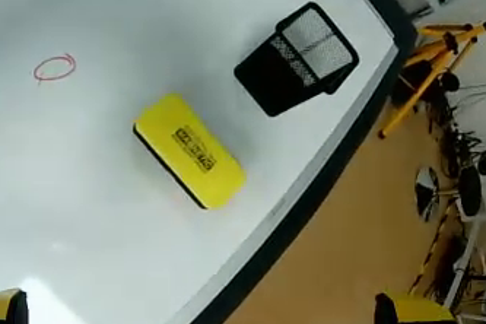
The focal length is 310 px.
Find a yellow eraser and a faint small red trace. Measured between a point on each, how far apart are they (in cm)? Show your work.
Yellow eraser: at (170, 129), depth ≈ 27.2 cm
Faint small red trace: at (59, 66), depth ≈ 27.1 cm
Gap in the image plane ≈ 13.1 cm
Depth gap = 27.2 - 27.1 = 0.1 cm
Distance = √(gap in the image plane² + depth gap²) = √(13.1² + 0.1²) = 13.1 cm
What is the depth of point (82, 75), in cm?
27.8
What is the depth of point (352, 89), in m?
0.402
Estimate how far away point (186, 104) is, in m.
0.280
